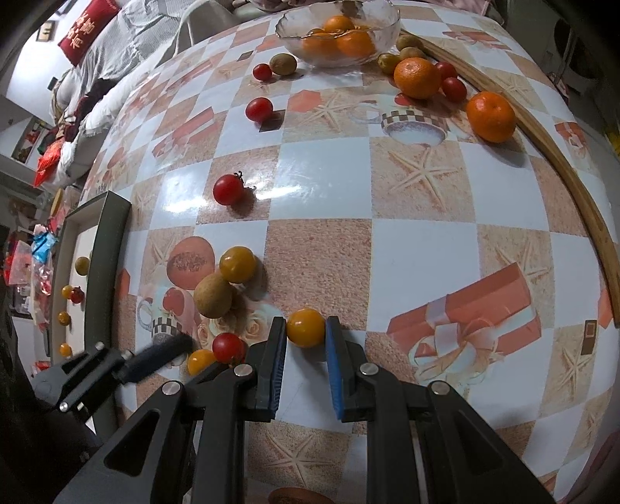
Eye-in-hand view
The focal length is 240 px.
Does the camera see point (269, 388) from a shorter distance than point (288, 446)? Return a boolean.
True

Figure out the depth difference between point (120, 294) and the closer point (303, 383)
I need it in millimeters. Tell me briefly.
65mm more distance.

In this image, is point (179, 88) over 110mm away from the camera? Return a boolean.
True

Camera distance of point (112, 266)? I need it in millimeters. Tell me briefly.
Roughly 195mm from the viewpoint.

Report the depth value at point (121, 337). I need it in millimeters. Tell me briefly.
Approximately 182mm.

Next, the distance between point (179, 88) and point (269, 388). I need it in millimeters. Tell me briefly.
405mm

